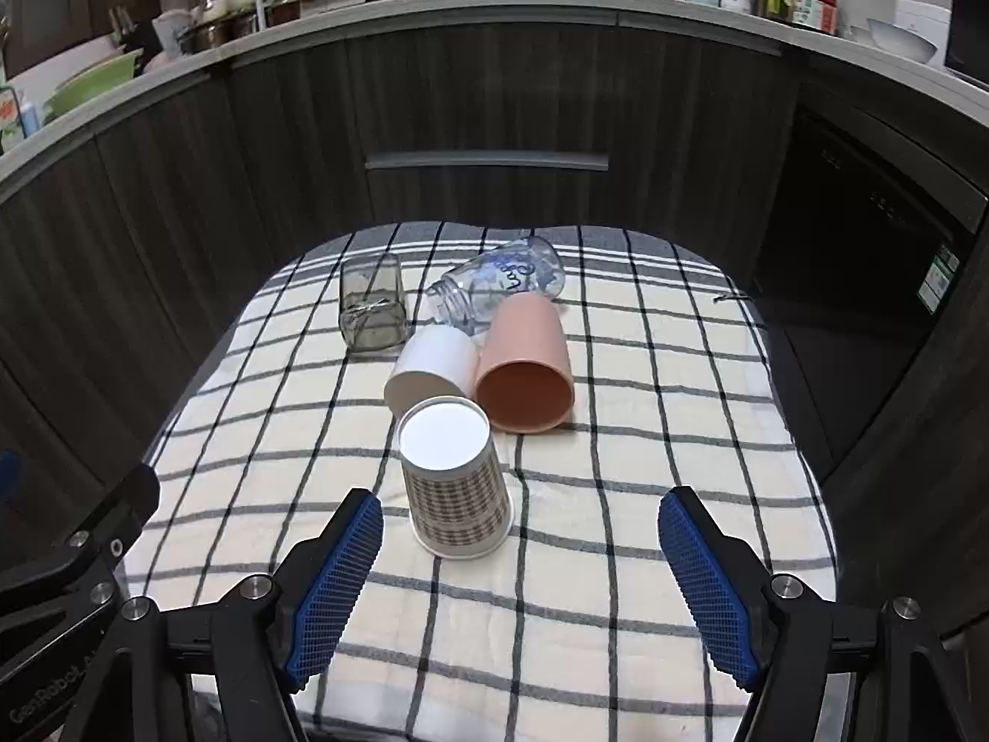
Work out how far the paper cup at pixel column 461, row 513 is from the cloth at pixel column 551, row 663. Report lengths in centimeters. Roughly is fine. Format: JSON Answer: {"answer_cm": 11}
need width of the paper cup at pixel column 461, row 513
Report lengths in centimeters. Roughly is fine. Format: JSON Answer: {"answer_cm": 5}
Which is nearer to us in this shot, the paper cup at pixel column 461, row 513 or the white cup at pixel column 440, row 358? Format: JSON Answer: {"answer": "paper cup"}
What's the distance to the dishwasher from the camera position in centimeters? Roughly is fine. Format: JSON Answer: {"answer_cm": 52}
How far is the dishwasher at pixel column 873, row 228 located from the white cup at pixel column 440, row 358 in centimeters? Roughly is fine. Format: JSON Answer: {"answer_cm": 67}
